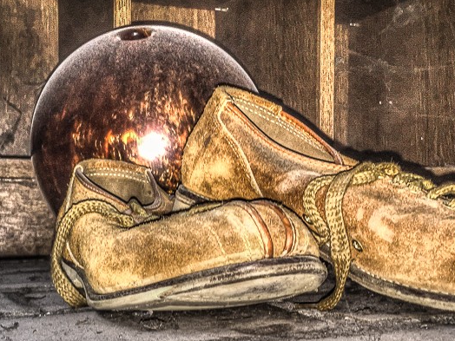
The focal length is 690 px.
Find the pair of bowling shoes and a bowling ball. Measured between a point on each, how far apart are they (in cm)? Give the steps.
Pair of bowling shoes: pixel (334, 220), depth ≈ 48.1 cm
Bowling ball: pixel (128, 102), depth ≈ 70.0 cm
Gap in the image plane ≈ 21.8 cm
Depth gap = 70.0 - 48.1 = 21.9 cm
Total distance = sqrt(gap in the image plane^2 + depth gap^2) = sqrt(21.8^2 + 21.9^2) = 30.9 cm
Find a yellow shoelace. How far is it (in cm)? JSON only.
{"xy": [372, 174], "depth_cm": 50.5}
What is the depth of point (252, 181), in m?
0.56
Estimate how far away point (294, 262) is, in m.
0.43
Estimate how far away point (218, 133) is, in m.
0.57
